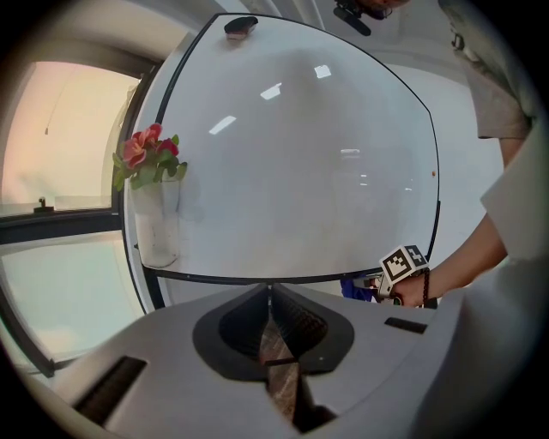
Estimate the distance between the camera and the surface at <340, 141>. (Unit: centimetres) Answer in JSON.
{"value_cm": 26.1}
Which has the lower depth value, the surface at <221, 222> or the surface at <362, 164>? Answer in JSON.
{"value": "surface at <221, 222>"}
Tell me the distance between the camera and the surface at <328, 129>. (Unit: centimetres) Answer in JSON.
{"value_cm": 25.1}
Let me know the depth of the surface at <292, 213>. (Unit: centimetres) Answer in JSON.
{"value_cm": 26.7}
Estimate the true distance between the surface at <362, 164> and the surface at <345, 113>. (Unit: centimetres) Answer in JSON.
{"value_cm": 14.0}
